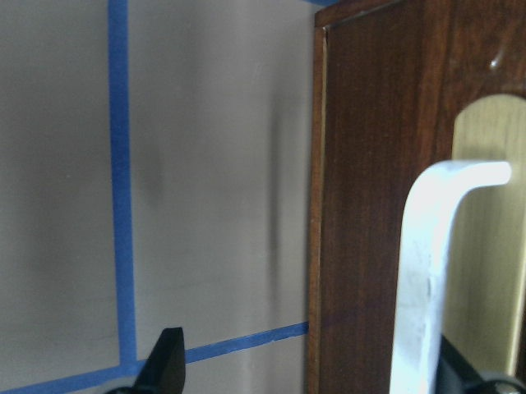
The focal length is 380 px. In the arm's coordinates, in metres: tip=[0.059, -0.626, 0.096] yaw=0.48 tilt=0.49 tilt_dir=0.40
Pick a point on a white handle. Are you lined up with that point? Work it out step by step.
White handle: pixel (423, 279)
Spot straight below the gripper: (211, 265)
Offset right in the image ≈ 0.021 m
Offset up in the image ≈ 0.035 m (as if seen from straight overhead; perspective puts the point's pixel below the landing spot)
Image right, in the arm's axes = (cos(yaw), sin(yaw)) = (cos(0.48), sin(0.48)) = (0.887, 0.462)
Image up, in the arm's axes = (-sin(yaw), cos(yaw)) = (-0.462, 0.887)
Move = offset right × image right + offset up × image up = 0.021 × (0.887, 0.462) + 0.035 × (-0.462, 0.887) = (0.002, 0.041) m
New position = tip + move = (0.059, -0.626) + (0.002, 0.041) = (0.061, -0.585) m
Distance to move = √(0.002² + 0.041²) = 0.041 m
Lined up (within 0.02 m)? 0.041 ≥ 0.02, so no
